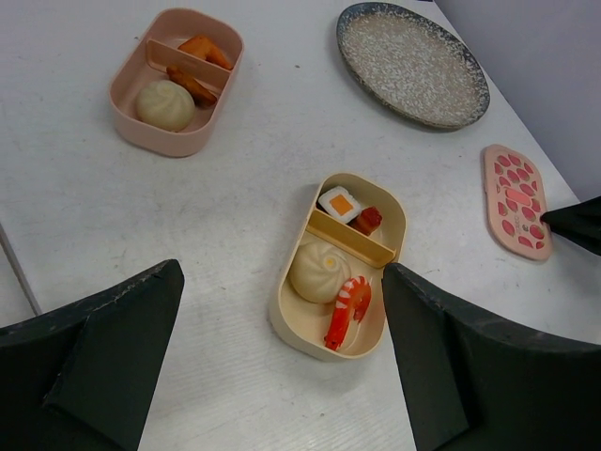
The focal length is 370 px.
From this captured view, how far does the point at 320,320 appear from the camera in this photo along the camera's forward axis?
0.350 m

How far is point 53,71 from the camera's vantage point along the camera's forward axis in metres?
0.385

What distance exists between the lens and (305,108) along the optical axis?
47.9 centimetres

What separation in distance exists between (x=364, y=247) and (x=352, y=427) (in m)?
0.168

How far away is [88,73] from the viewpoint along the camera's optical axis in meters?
0.398

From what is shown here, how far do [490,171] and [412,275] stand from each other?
48.6 cm

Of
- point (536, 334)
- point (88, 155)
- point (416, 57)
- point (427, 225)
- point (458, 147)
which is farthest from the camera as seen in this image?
point (416, 57)

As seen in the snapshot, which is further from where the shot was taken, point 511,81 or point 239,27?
point 511,81

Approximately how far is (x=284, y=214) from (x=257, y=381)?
16.8cm

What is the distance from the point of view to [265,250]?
0.369 meters

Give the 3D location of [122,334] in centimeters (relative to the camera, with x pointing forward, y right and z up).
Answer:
(10.1, -4.7, -2.9)

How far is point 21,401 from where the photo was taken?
0.211 ft

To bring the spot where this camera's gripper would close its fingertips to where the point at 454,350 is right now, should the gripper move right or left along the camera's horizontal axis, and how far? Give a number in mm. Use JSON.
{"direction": "right", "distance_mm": 42}

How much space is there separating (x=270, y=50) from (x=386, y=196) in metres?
0.273

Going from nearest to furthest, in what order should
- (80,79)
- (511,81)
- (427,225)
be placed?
(80,79)
(427,225)
(511,81)

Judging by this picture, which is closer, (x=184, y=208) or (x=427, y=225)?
(x=184, y=208)

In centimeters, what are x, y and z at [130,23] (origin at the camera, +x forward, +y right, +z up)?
(44.9, -20.1, 25.2)

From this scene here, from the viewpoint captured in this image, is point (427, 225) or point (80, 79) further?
point (427, 225)

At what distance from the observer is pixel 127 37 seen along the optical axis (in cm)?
43.8

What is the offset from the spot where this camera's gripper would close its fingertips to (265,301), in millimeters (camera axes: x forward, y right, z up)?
(197, -21, -51)

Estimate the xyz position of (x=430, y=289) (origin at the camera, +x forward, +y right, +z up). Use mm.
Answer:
(109, 41, -18)

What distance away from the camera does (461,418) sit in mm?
79

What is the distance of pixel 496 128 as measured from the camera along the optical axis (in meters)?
0.595

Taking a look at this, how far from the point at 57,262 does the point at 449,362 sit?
12.63 inches

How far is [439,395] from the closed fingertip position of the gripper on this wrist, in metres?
0.076

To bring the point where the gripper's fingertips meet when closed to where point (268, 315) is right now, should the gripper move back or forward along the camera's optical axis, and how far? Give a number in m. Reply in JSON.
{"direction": "forward", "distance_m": 0.191}

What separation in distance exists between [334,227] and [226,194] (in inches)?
4.62
